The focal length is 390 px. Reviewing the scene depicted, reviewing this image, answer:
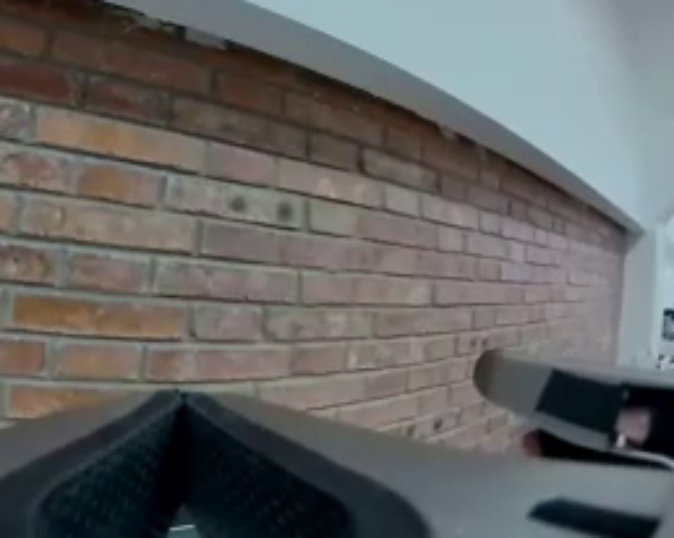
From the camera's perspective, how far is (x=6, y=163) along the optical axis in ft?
1.12

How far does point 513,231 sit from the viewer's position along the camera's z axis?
1.19 meters

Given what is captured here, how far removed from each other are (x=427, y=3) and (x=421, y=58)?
131 mm

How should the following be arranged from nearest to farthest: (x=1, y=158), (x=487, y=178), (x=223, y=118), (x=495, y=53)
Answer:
(x=1, y=158) < (x=223, y=118) < (x=495, y=53) < (x=487, y=178)

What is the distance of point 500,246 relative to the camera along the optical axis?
3.734 feet

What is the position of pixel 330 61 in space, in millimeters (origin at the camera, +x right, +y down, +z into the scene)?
(6, -313, 569)

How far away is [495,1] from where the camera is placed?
0.86 meters

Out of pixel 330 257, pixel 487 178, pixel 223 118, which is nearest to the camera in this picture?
pixel 223 118

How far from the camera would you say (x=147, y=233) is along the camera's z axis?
1.563 ft

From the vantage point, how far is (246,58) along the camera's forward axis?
56.2 cm

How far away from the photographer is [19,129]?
0.35 meters

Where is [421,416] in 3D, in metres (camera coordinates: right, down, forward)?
(0.199, 0.329, 0.935)

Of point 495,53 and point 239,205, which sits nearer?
point 239,205

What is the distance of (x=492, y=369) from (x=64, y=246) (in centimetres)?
45.3

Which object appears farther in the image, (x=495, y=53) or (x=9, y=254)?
(x=495, y=53)

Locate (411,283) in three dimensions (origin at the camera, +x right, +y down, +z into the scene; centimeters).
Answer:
(15.2, 3.0, 86.2)

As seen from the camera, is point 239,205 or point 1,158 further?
point 239,205

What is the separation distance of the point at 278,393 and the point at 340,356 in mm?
140

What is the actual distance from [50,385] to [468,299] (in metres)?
0.92

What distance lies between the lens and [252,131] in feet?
1.89

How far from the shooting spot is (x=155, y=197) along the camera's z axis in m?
0.48

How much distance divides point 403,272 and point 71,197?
0.64 meters

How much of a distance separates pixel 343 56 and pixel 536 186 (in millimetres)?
992
